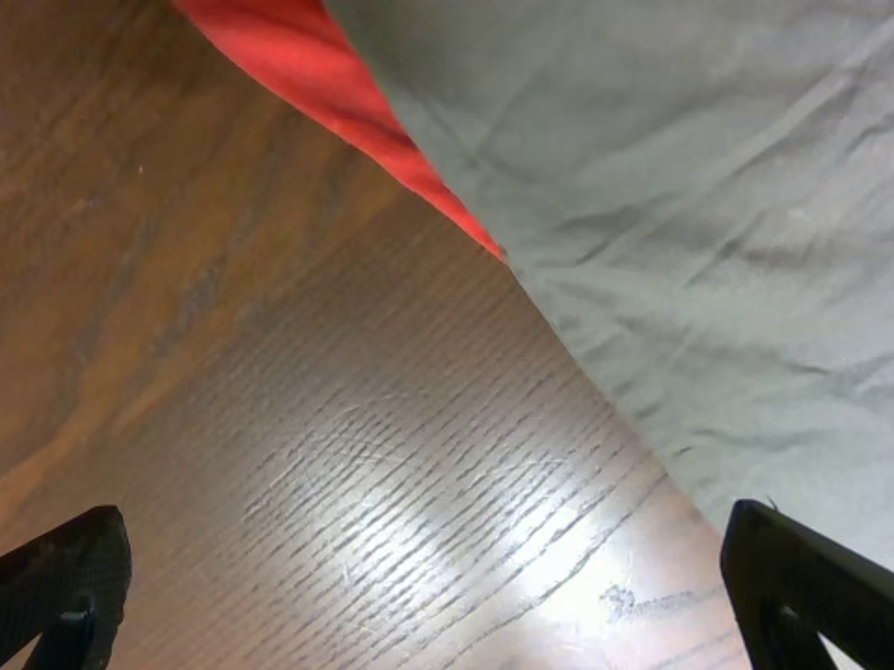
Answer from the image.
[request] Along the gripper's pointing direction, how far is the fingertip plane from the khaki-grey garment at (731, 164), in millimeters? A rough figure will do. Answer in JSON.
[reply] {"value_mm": 127}
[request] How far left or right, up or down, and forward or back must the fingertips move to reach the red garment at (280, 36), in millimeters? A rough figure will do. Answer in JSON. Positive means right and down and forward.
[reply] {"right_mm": -43, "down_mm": -77, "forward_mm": 131}
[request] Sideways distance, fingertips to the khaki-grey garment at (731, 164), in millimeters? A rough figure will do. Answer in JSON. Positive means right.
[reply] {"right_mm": 99}
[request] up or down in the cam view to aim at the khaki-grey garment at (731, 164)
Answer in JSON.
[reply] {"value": "up"}
